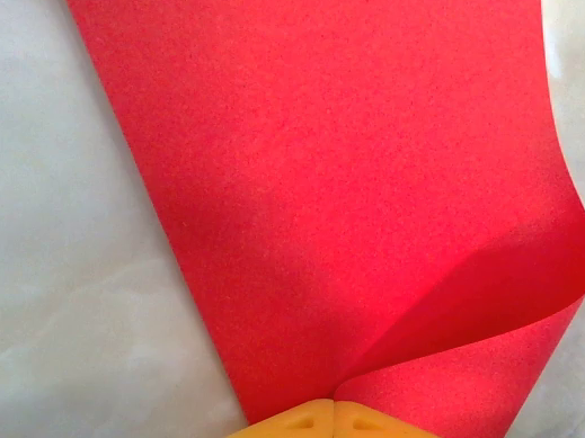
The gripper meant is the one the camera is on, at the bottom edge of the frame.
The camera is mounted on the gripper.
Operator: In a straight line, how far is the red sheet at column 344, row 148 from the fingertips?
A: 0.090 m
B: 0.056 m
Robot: B
